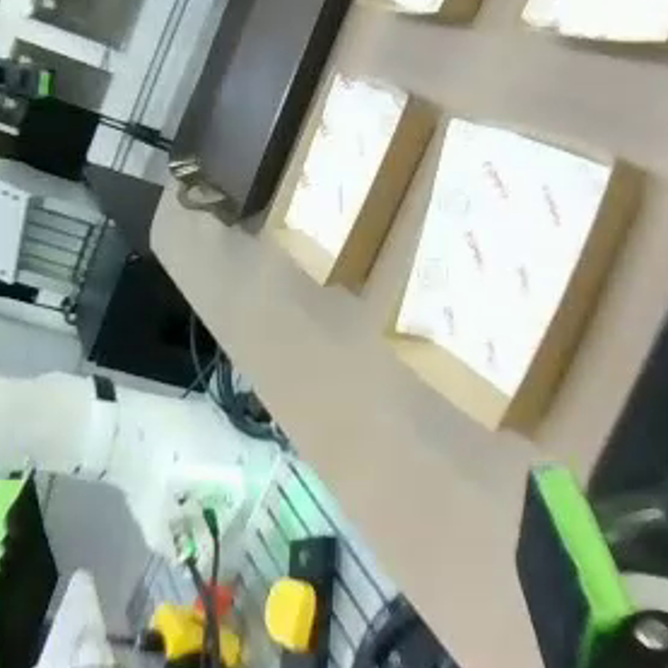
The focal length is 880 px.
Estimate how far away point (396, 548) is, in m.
0.49
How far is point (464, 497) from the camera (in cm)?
45.0
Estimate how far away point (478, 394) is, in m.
0.44
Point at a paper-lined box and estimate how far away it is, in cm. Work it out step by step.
Location: (531, 215)
Endpoints: (467, 412), (548, 142)
Size in pixels = sqrt((548 - 467)^2 + (412 - 142)^2) = 282 px
Real size ≈ 14.7 cm
Depth = focal length * real size / size in pixels = 880 * 14.7 / 282 = 45.9 cm
